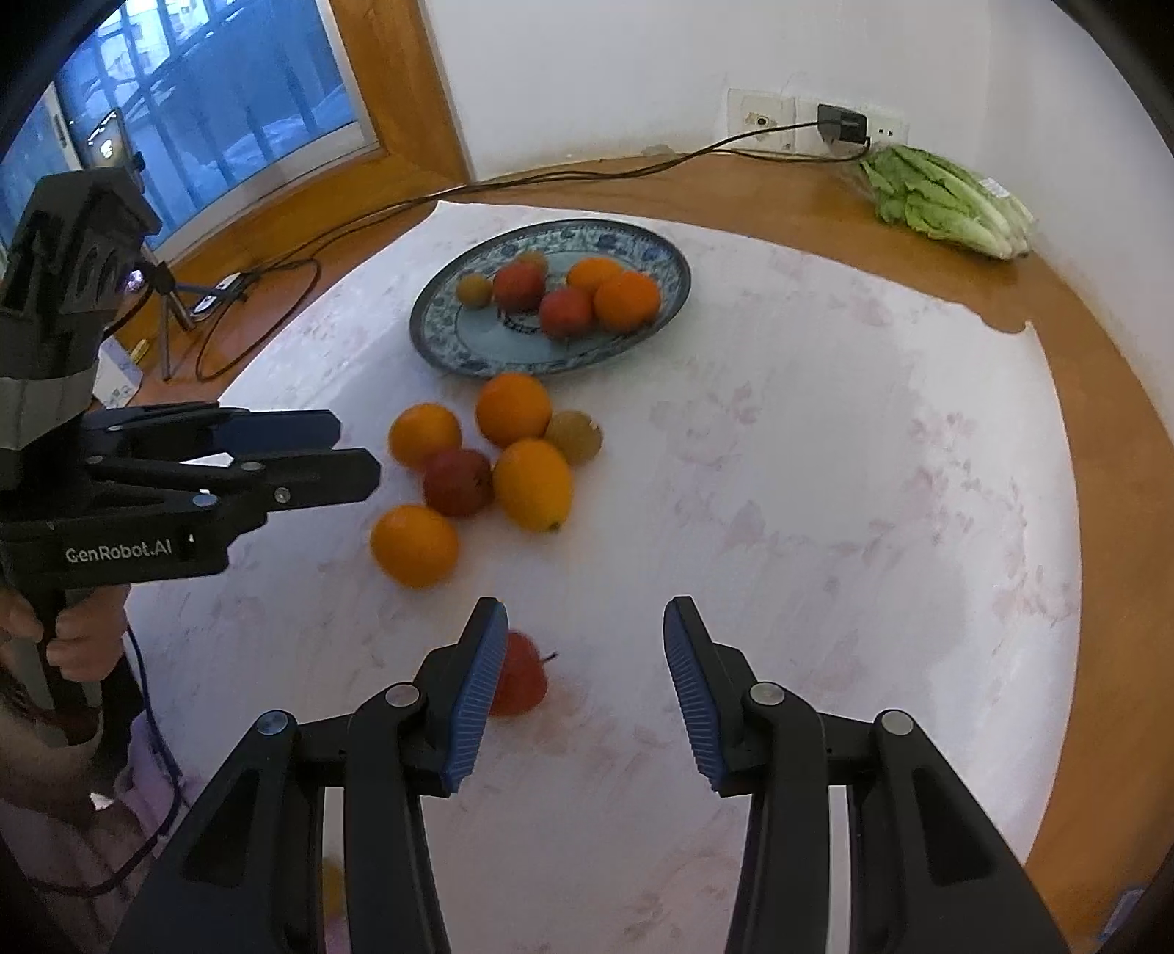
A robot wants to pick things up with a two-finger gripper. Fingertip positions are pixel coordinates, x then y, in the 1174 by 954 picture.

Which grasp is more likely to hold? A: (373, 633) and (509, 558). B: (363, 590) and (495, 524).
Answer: B

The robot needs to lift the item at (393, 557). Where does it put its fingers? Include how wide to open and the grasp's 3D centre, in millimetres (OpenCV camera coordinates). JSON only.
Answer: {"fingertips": [[360, 567], [502, 539]], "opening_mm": 70, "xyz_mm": [-69, 26, 185]}

